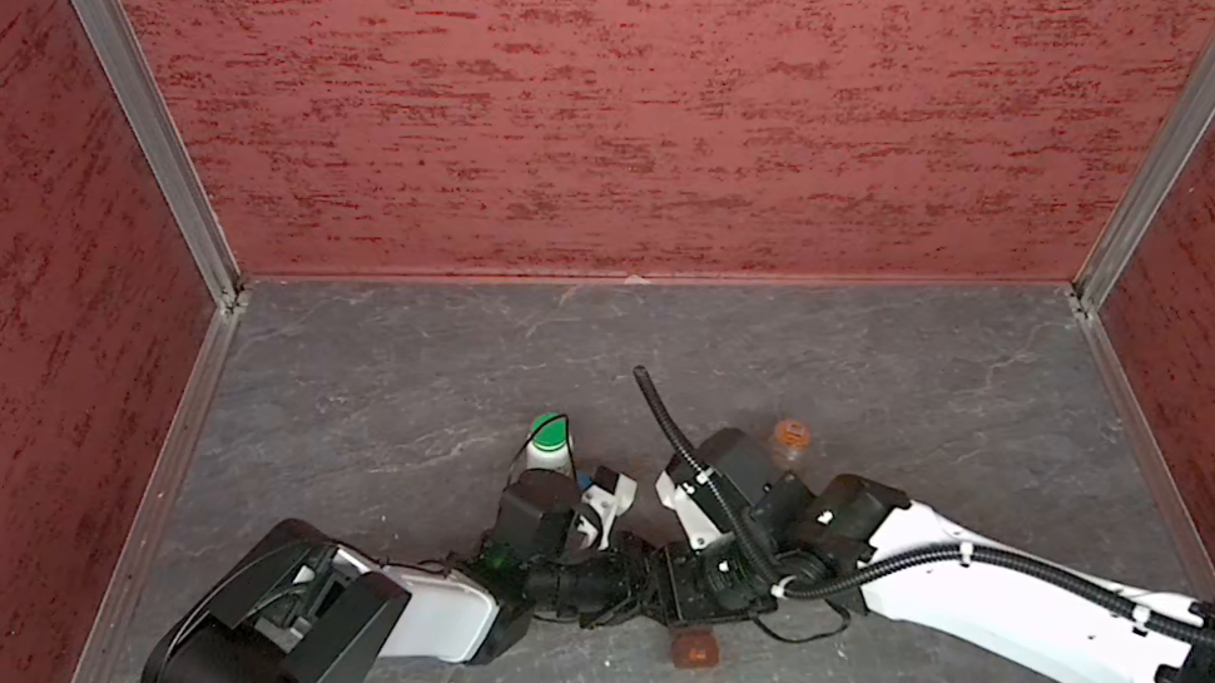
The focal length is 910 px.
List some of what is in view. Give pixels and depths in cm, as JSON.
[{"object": "brown weekly pill organizer", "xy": [697, 648], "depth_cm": 86.5}]
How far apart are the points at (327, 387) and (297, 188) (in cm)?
25.8
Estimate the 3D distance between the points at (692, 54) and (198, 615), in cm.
75.7
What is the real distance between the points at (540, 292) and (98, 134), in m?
0.55
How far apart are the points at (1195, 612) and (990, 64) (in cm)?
72.2
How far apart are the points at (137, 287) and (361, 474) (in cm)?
34.3
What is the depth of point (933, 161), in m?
1.11
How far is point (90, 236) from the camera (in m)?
0.97
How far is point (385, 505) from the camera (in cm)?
102.4
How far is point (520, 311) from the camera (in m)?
1.22
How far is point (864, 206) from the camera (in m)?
1.16
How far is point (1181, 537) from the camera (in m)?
1.04
